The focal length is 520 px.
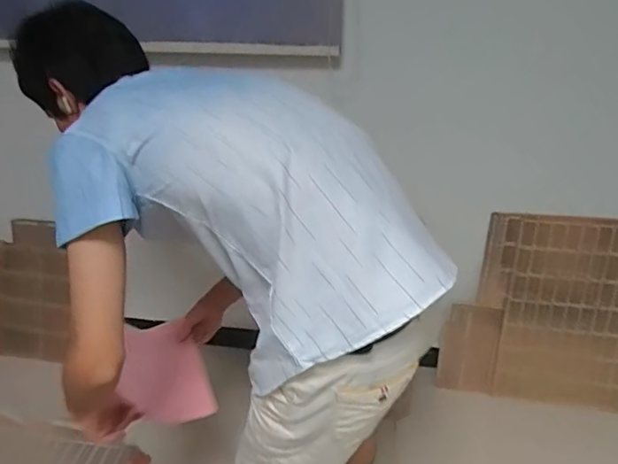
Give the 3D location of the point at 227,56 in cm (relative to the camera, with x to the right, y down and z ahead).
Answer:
(-21.3, -46.2, 136.6)

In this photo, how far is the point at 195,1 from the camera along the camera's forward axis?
1.275 metres

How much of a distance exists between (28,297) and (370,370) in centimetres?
181.1

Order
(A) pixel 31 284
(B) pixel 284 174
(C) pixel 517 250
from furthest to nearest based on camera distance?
(A) pixel 31 284
(C) pixel 517 250
(B) pixel 284 174

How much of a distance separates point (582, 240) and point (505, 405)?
627 mm

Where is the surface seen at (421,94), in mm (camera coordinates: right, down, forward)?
(426, -523, 1975)

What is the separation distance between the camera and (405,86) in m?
1.929

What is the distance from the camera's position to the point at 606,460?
1.705 metres

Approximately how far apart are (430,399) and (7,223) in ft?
5.336

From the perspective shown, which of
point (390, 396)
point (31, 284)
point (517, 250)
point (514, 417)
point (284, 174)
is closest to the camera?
point (284, 174)

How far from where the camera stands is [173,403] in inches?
41.93

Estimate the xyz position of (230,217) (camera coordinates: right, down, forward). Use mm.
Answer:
(-103, -19, 684)

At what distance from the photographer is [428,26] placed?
69.28 inches

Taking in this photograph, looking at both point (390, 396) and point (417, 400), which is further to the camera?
point (417, 400)

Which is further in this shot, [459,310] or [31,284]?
[31,284]

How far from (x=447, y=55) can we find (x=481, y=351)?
1053mm

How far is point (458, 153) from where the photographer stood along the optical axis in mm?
2226

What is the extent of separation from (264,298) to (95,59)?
1.577ft

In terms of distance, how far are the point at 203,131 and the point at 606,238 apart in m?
1.343

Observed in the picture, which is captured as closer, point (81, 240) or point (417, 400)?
point (81, 240)

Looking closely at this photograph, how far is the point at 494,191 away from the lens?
2.364 meters

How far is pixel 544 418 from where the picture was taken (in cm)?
175.9

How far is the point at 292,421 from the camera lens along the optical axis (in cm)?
75.5
